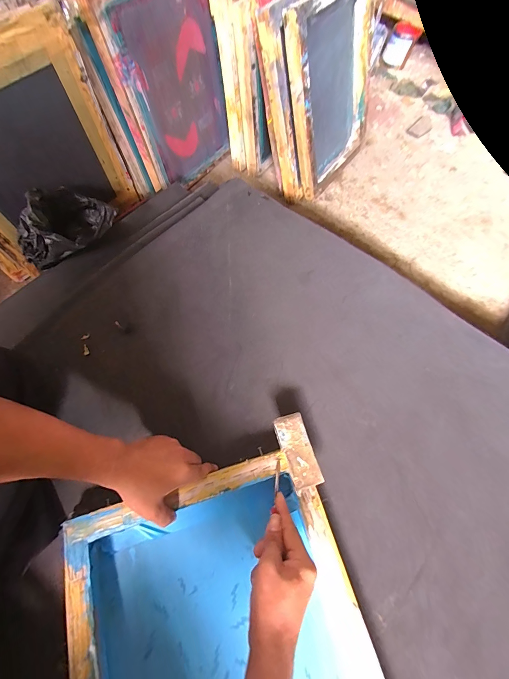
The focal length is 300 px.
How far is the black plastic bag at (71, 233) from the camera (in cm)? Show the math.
Edges: (18, 220), (116, 220)
Physical size: about 20.6 cm
Size in pixels = 116 - 18 = 98 px
Distance from the camera = focal length * physical size / size in pixels = 300 * 20.6 / 98 = 63.1 cm
